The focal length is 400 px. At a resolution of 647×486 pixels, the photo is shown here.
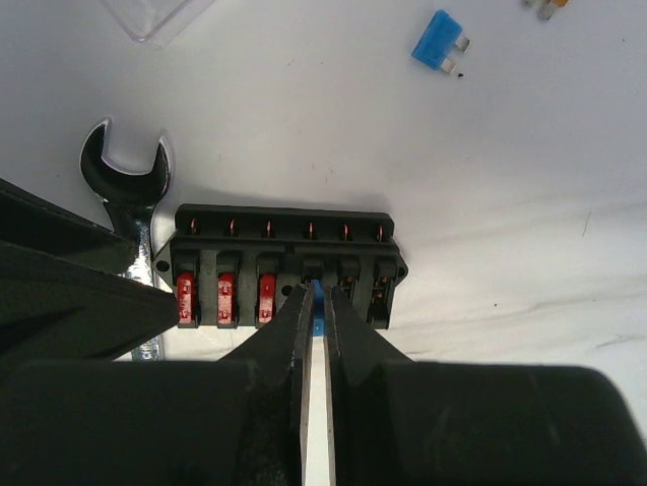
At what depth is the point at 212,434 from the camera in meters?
0.030

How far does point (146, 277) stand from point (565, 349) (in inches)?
9.13

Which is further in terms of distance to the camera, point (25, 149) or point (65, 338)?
point (25, 149)

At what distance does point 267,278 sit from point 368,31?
10.4 centimetres

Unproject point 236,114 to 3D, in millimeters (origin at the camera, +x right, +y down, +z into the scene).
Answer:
(-35, -52, 161)

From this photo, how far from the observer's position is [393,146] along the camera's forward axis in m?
0.173

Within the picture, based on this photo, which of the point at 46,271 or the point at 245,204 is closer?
the point at 46,271

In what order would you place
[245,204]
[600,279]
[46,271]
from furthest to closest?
[600,279]
[245,204]
[46,271]

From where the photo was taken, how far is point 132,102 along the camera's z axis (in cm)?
15.5

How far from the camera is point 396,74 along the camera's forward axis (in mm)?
163

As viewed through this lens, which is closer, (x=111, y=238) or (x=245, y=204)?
(x=111, y=238)

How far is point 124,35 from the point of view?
0.480ft

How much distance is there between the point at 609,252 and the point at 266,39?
200mm

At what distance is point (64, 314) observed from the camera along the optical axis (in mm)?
106

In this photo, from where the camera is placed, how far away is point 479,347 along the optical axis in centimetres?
22.2

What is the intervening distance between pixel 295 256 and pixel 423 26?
0.341 feet

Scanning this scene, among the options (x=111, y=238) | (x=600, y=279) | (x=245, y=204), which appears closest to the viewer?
(x=111, y=238)

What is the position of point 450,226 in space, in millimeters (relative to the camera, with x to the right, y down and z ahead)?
(61, -8, 191)

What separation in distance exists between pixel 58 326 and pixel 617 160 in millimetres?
235

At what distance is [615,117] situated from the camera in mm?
180

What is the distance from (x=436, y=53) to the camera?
159 mm

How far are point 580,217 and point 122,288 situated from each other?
206 mm

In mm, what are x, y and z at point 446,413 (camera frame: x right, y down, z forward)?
(10, 13, 31)
